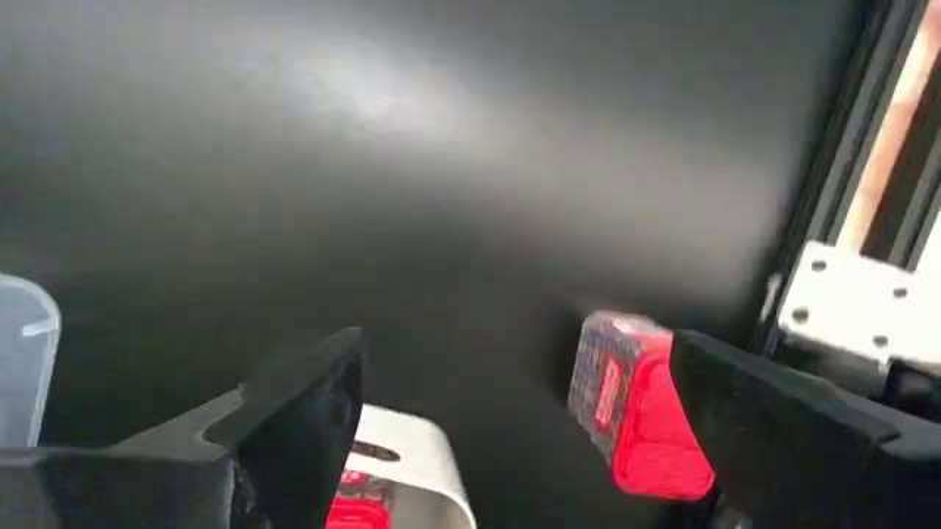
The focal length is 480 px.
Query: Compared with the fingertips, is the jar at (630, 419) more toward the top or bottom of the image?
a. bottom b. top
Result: a
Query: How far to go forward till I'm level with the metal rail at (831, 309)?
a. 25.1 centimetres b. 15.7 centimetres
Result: b
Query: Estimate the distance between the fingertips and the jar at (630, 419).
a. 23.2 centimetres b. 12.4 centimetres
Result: b
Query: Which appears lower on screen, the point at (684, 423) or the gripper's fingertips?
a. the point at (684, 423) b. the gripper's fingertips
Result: a
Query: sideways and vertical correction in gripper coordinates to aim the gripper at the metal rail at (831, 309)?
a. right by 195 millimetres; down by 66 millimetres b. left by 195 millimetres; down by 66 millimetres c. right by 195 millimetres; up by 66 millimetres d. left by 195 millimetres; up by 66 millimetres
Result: a
